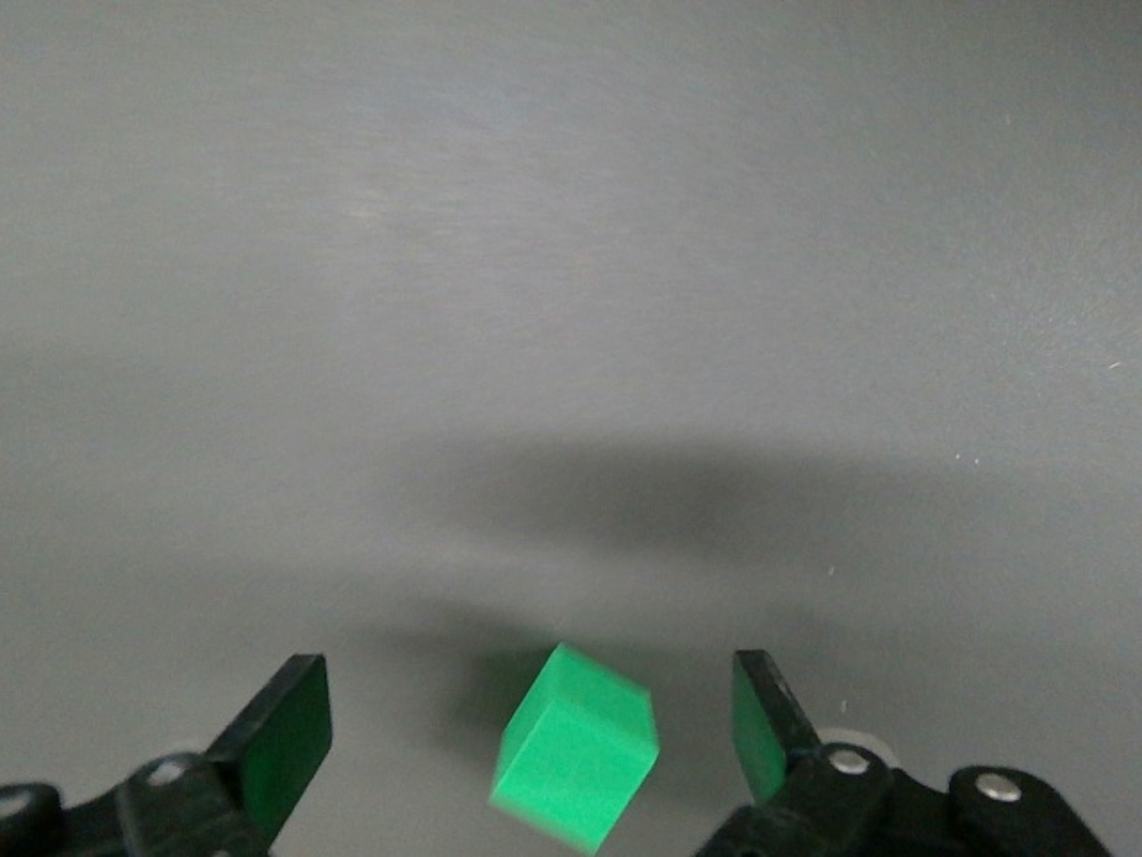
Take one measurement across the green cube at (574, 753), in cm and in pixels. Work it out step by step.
True size ≈ 5.0 cm
Opposite edges: (534, 825), (619, 676)
Apparent size = √((619 - 534)² + (825 - 676)²) = 172 px
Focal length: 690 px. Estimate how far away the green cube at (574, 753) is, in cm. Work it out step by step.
Depth = focal length · true size / apparent size = 690 · 5.0 / 172 = 20.1 cm
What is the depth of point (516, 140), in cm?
20.3
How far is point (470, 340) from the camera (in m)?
0.212
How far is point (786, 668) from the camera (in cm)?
22.6
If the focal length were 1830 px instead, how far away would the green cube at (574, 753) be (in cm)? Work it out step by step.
Depth = focal length · true size / apparent size = 1830 · 5.0 / 172 = 53.2 cm
